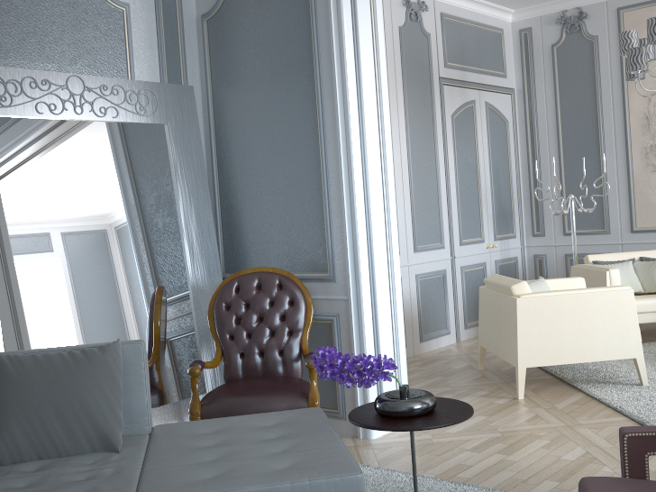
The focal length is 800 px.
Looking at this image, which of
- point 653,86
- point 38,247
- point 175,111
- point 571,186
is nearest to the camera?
point 38,247

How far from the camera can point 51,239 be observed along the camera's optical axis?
352cm

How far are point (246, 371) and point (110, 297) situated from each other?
711mm

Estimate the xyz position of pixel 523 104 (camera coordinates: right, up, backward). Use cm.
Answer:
(174, 126, -703)

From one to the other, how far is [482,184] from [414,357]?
1.70m

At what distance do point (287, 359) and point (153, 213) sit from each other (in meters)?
0.98

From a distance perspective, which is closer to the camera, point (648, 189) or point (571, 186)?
point (648, 189)

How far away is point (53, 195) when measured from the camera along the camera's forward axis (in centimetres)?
356

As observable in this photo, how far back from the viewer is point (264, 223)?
4103 millimetres

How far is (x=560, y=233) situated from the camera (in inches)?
272

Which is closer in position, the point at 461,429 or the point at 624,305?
the point at 461,429

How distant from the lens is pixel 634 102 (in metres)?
6.39

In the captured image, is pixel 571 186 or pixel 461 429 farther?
pixel 571 186

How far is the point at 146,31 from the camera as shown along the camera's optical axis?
4.07 meters

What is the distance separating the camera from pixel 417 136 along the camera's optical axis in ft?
19.4

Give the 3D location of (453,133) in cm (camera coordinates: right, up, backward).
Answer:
(99, 89, -627)

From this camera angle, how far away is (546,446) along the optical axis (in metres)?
3.44

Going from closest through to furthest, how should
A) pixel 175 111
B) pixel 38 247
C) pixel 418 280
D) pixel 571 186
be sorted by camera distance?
pixel 38 247
pixel 175 111
pixel 418 280
pixel 571 186

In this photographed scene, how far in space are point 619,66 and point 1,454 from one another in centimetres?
563

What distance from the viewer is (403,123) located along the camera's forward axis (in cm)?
577

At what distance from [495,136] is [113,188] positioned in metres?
3.92

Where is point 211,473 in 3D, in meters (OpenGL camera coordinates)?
(-0.33, -0.63, -2.25)

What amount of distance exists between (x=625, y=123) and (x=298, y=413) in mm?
4682
